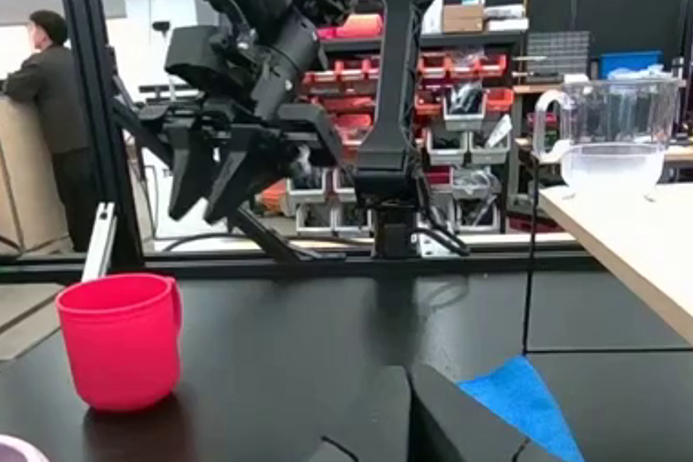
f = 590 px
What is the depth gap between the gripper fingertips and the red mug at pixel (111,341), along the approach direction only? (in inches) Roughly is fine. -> It's 11 in.
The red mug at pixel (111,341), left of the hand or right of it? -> Left, no doubt.
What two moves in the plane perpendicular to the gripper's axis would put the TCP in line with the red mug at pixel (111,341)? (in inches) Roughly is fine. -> Shift 7 in to the left and 5 in down.
